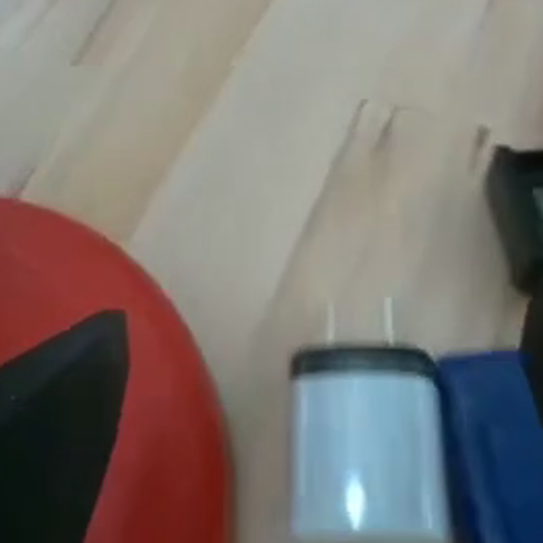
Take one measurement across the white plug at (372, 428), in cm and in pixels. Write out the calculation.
Physical span ≈ 2.6 cm
Edges: (294, 428), (440, 428)
Span in the image = 440 - 294 = 146 px
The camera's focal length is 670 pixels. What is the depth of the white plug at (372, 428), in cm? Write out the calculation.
Depth = focal length · physical span / span in the image = 670 · 2.6 / 146 = 11.9 cm
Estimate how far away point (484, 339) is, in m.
0.16
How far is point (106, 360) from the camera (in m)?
0.09
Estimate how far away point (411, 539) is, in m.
0.11
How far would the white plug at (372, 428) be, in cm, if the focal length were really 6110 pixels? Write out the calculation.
Depth = focal length · physical span / span in the image = 6110 · 2.6 / 146 = 108.8 cm
